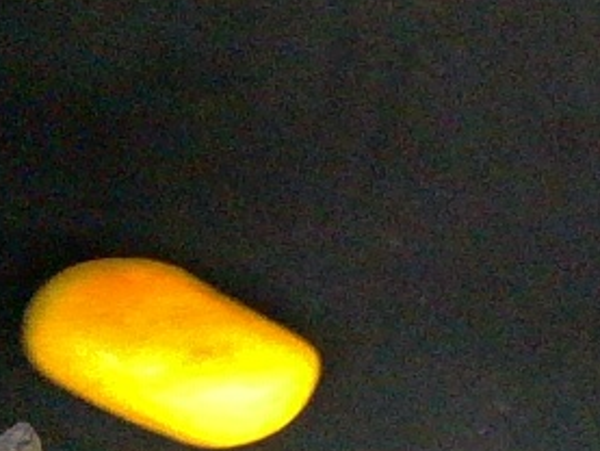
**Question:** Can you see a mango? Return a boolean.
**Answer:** True

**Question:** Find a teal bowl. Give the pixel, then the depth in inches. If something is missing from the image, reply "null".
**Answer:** null

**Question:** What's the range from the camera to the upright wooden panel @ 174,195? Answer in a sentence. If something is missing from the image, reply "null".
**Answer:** null

